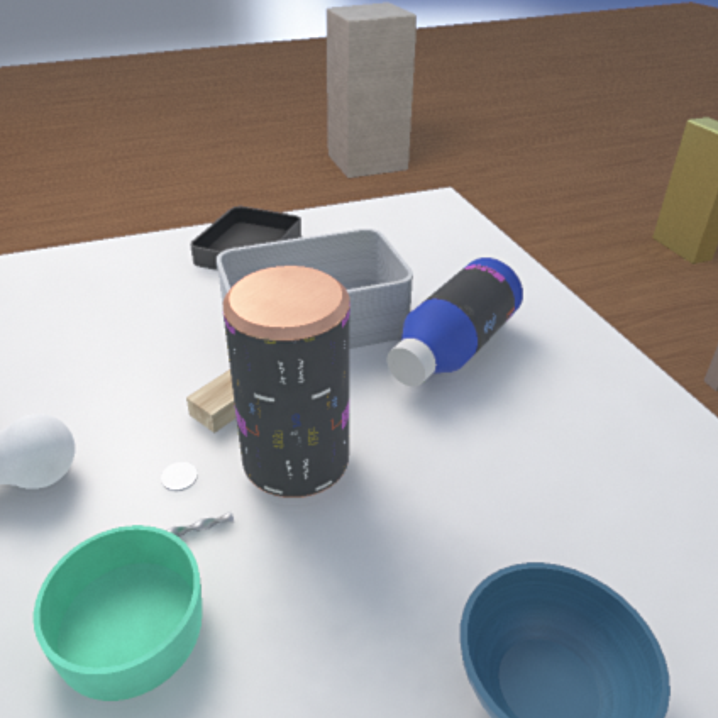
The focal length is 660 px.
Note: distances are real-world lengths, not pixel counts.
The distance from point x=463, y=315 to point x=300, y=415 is 16.0 centimeters.
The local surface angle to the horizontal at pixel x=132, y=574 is 0 degrees.
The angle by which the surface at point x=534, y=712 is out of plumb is 90 degrees.
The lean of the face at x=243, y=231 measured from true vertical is 88 degrees.
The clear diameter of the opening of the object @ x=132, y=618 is 7.0 centimeters.
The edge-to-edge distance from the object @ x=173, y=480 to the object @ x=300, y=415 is 2.7 centimeters.
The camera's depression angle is 38 degrees.
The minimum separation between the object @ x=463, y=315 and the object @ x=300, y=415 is 5.7 centimeters.
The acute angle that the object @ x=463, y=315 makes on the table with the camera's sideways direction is 54 degrees.
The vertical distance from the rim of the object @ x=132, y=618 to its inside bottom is 2.5 centimeters.
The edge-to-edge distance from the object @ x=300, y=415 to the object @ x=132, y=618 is 6.2 centimeters.
